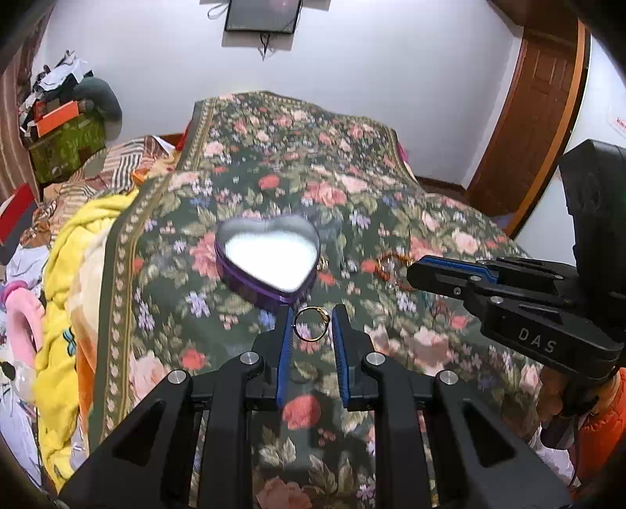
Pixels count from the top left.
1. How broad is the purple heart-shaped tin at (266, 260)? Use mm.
Looks like 88 mm.
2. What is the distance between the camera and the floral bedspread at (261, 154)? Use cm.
It's about 56.4 cm away.
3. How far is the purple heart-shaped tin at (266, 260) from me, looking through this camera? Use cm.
Roughly 21.0 cm from the viewpoint.
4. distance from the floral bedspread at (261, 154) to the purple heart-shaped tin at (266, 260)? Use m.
About 0.445 m apart.
